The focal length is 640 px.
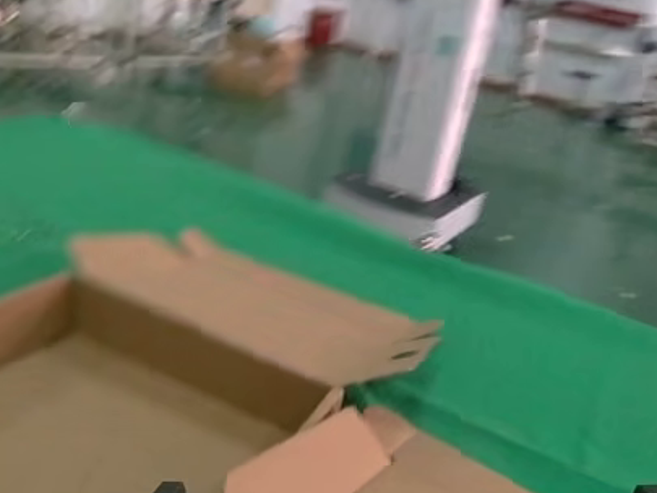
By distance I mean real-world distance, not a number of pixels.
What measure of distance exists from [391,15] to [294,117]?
2.256m

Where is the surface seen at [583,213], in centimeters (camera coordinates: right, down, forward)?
(146.4, -19.1, 357.9)

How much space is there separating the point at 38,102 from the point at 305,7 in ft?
9.755

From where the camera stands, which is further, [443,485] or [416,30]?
[416,30]

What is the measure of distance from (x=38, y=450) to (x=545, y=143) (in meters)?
5.027

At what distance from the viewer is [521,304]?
72.2 centimetres

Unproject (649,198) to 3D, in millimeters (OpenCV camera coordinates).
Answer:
(2100, -312, 4037)

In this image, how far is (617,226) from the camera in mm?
3499

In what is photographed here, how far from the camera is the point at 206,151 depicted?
3.650 m

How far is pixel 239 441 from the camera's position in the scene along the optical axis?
451 mm

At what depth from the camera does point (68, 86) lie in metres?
4.310

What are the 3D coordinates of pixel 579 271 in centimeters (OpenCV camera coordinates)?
(114.9, 11.5, 285.1)

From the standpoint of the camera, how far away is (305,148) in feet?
13.059

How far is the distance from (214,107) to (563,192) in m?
2.408

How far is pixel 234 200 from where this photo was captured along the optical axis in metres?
0.867

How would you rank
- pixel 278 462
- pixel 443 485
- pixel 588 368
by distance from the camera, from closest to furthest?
pixel 278 462 < pixel 443 485 < pixel 588 368

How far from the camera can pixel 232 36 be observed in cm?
505.5

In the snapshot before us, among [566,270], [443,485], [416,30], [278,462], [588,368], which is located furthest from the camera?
[566,270]

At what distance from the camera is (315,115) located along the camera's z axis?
4.686 meters

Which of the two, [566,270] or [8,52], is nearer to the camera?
[566,270]

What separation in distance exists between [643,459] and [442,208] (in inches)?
81.39

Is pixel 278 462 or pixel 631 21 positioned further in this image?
pixel 631 21

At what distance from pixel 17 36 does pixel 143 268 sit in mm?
4454
